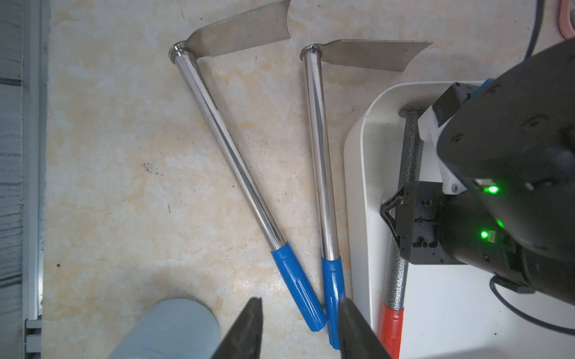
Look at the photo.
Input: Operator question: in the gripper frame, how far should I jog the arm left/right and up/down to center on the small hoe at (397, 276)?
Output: 129 mm to the right and 116 mm down
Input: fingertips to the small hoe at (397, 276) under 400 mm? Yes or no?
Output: Yes
